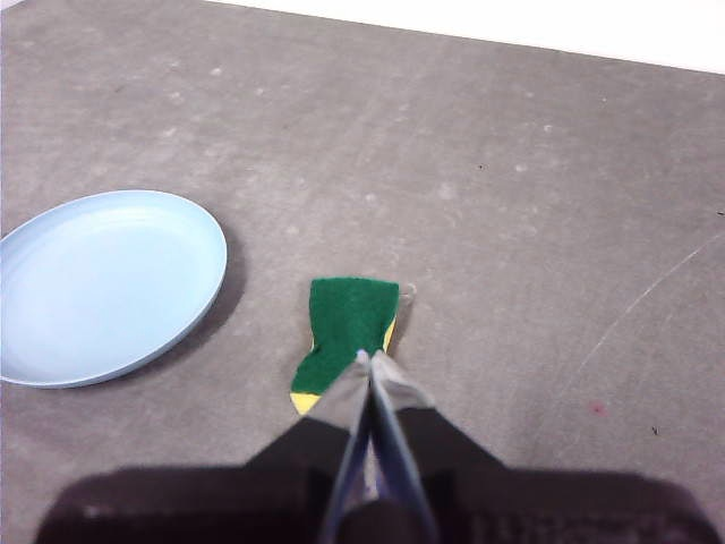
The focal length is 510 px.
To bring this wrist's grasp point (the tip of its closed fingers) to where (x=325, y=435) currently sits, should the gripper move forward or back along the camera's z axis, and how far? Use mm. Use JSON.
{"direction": "back", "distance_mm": 45}

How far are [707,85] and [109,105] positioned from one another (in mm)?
732

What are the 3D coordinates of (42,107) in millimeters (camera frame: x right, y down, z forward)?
(-395, -196, 614)

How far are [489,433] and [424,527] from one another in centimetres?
28.3

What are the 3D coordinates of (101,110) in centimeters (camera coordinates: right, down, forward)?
(-31.9, -19.0, 60.7)

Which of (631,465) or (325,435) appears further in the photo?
(631,465)

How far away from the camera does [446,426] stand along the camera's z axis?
0.093 m

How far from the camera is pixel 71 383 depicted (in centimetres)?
34.3

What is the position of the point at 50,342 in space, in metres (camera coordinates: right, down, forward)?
(-0.240, 0.054, 0.384)

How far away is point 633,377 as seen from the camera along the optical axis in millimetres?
365

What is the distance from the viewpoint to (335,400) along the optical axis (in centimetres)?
10.2

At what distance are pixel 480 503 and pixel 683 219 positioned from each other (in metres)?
0.506

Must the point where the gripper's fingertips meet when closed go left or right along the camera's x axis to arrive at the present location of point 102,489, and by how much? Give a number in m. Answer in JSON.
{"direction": "left", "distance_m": 0.028}

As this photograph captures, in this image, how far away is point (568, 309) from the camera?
406 mm

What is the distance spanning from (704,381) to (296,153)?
420 millimetres

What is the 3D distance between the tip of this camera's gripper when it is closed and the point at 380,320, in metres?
0.232

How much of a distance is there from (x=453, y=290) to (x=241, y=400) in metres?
0.186

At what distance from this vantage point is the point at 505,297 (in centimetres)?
41.5

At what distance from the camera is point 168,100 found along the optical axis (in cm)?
62.2

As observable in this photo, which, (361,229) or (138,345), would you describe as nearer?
(138,345)

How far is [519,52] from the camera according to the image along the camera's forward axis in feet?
2.290

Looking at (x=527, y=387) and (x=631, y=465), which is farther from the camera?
(x=527, y=387)

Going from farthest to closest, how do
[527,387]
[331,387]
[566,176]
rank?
[566,176]
[527,387]
[331,387]

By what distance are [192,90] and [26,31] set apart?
0.345 meters

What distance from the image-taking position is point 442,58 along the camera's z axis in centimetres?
69.0

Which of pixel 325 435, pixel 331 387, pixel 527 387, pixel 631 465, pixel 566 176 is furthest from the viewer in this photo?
pixel 566 176

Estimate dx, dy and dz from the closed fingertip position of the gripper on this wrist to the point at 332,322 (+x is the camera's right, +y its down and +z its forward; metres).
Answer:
(-0.028, 0.011, 0.227)
